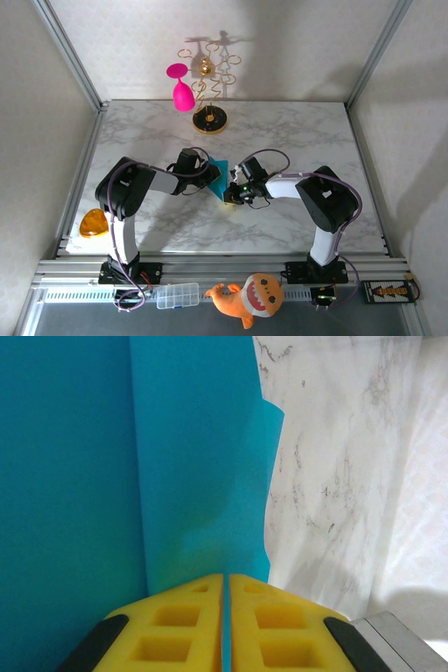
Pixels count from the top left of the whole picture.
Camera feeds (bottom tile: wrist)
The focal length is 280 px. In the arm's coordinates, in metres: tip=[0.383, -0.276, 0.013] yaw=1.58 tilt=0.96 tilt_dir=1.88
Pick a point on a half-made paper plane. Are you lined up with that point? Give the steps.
Half-made paper plane: pixel (199, 462)
Going straight down, the gripper lands at: (209, 581)
Offset right in the image: about -0.007 m
Offset up in the image: about 0.044 m
Image right, in the arm's axes = (cos(yaw), sin(yaw)) = (cos(1.58), sin(1.58)) = (-0.009, 1.000)
Image up, in the arm's axes = (-sin(yaw), cos(yaw)) = (-1.000, -0.009)
Move = offset right * image right + offset up * image up = -0.007 * (-0.009, 1.000) + 0.044 * (-1.000, -0.009) = (-0.044, -0.007) m
Target = tip + move = (0.383, -0.276) + (-0.044, -0.007) = (0.339, -0.283) m
Distance to move = sqrt((-0.044)^2 + (-0.007)^2) = 0.045 m
Lined up (within 0.02 m)? 0.045 >= 0.02, so no
